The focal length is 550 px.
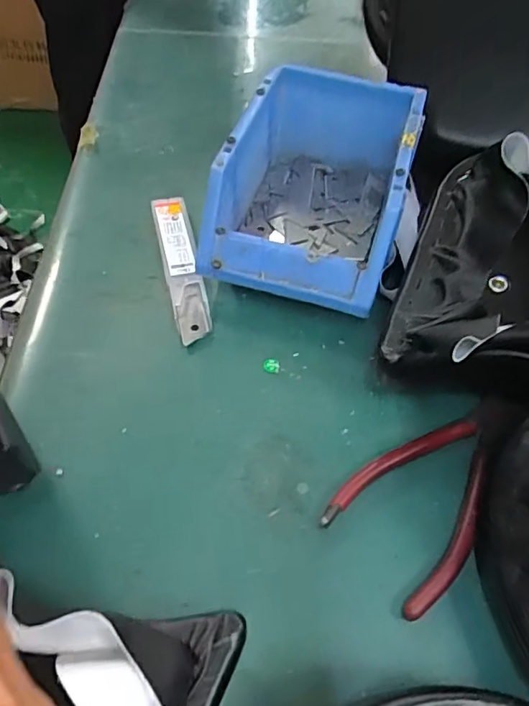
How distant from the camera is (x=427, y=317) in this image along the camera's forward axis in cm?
30.4

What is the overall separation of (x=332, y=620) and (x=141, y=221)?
298 millimetres

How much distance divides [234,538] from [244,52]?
0.499 m

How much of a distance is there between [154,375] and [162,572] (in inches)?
4.67

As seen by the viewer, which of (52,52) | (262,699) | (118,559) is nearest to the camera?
(262,699)

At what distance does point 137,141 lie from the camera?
1.566 ft

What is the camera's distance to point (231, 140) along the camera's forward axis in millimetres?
354

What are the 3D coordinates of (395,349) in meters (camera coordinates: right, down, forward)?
(0.071, -0.002, 0.295)

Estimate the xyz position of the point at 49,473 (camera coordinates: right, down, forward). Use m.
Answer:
(-0.117, 0.066, 0.299)

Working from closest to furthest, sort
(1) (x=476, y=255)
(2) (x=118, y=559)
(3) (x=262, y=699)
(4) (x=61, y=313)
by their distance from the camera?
(3) (x=262, y=699)
(2) (x=118, y=559)
(1) (x=476, y=255)
(4) (x=61, y=313)

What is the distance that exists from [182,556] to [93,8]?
756mm

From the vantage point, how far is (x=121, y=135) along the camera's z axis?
479 mm

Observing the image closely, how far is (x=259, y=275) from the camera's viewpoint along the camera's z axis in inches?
13.80

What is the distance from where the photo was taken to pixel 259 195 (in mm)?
431

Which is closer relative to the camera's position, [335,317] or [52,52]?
[335,317]

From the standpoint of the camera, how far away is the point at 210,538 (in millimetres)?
285

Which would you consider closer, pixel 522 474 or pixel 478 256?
pixel 522 474

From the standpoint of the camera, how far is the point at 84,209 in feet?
1.383

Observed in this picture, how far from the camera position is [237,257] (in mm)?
350

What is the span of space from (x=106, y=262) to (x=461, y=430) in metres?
0.261

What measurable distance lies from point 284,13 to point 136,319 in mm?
442

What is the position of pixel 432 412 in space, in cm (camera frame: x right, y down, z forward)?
(10.1, 3.6, 33.1)

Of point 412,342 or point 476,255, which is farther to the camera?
point 476,255
